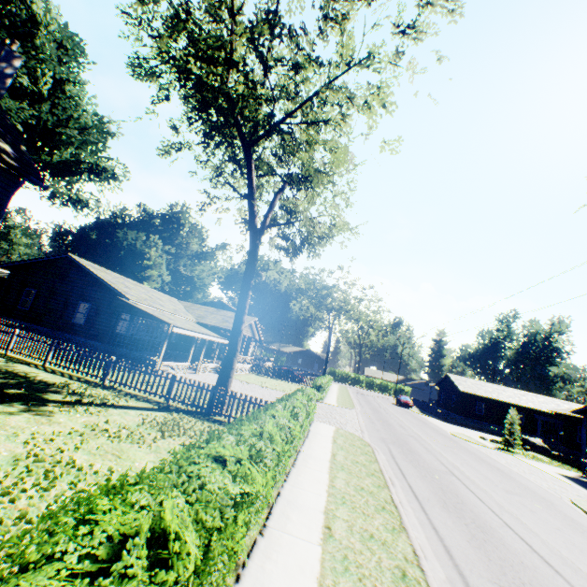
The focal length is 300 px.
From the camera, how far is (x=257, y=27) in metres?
10.3

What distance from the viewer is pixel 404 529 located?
7.10 m

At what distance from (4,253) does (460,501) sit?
337 ft

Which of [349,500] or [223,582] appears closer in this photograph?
[223,582]

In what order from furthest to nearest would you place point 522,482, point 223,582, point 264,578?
point 522,482 → point 264,578 → point 223,582

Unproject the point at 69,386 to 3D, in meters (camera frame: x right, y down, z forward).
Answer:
(-9.23, 3.83, 12.36)

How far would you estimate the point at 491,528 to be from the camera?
341 inches

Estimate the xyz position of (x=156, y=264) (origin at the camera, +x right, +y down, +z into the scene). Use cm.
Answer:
(-2384, -511, 5208)

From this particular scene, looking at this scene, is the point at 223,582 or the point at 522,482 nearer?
the point at 223,582

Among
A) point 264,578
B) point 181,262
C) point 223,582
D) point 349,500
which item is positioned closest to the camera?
point 223,582

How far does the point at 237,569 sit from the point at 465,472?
14272mm

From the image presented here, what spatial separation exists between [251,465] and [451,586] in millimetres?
4668

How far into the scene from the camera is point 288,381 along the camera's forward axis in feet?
131

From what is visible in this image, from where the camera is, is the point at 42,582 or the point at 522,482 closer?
the point at 42,582

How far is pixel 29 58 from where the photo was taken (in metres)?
28.9

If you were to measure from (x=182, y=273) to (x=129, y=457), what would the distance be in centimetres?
6242

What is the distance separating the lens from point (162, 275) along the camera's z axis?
58716 millimetres

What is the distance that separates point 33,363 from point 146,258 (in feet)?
132

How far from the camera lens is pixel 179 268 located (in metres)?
61.4

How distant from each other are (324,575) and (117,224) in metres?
71.9

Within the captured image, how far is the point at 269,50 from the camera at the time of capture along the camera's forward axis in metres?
13.4

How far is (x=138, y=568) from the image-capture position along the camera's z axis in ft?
6.81

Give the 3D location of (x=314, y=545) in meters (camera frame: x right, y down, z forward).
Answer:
(0.39, 4.73, 5.63)
